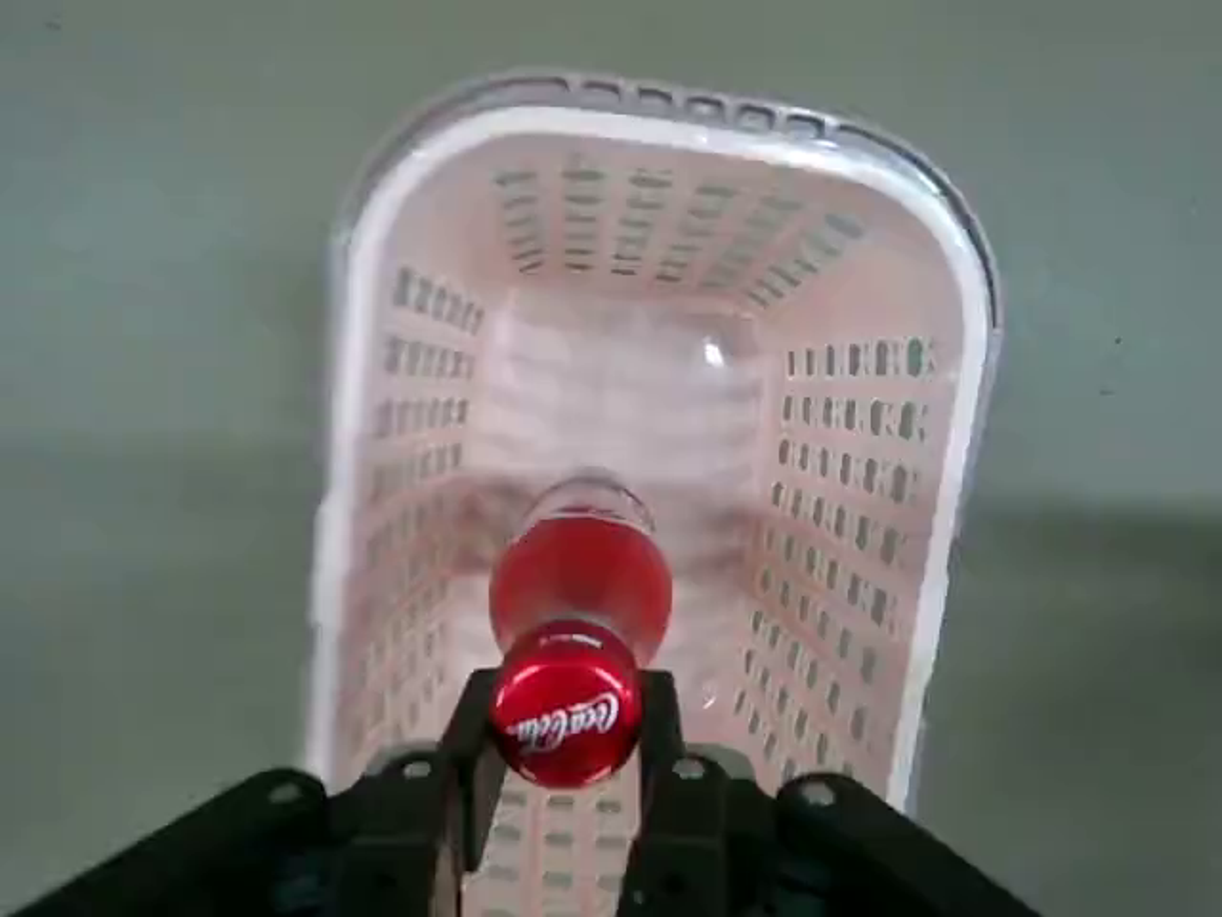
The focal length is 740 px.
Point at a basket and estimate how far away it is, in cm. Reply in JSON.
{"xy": [722, 300], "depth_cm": 37.7}
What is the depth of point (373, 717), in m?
0.267
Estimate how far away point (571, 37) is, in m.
0.369
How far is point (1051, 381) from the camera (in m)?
0.403
